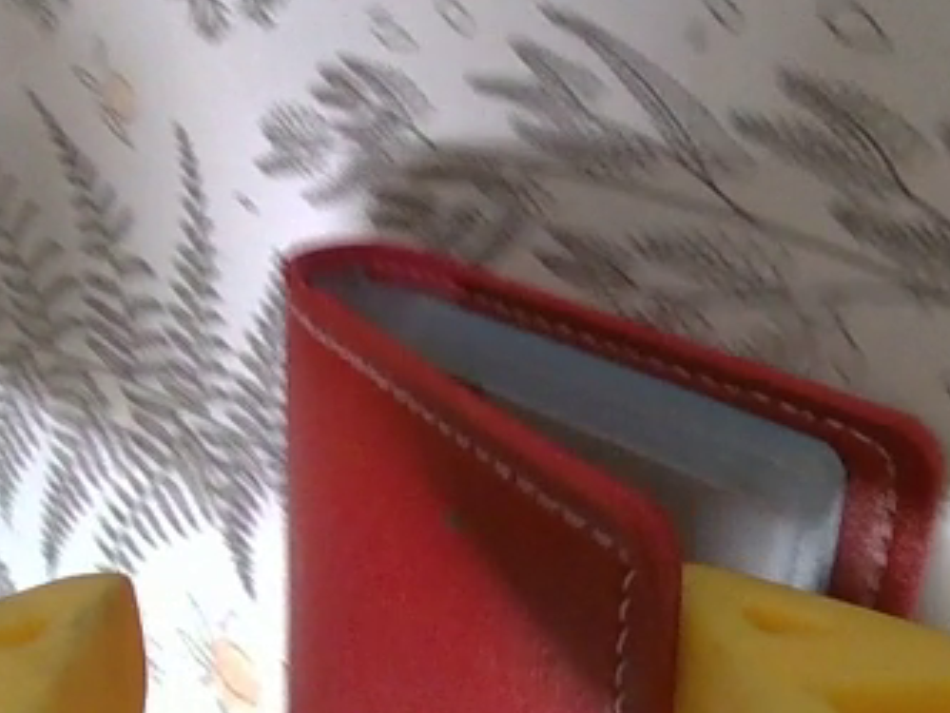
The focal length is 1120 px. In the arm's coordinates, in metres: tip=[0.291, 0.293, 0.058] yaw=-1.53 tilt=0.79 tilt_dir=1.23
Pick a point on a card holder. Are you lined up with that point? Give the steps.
Card holder: at (514, 460)
Where the gripper would land if it went straight down: (478, 569)
Error right in the image ~ 0.005 m
Error up in the image ~ 0.012 m
Image right, in the arm's axes = (cos(yaw), sin(yaw)) = (cos(-1.53), sin(-1.53)) = (0.041, -0.999)
Image up, in the arm's axes = (-sin(yaw), cos(yaw)) = (0.999, 0.041)
Move = error right * image right + error up * image up = 0.005 * (0.041, -0.999) + 0.012 * (0.999, 0.041) = (0.012, -0.005) m
New position = tip + move = (0.291, 0.293) + (0.012, -0.005) = (0.303, 0.288) m
Distance to move = sqrt(0.012**2 + (-0.005)**2) = 0.013 m
Lined up (within 0.02 m)? 0.013 < 0.02, so yes
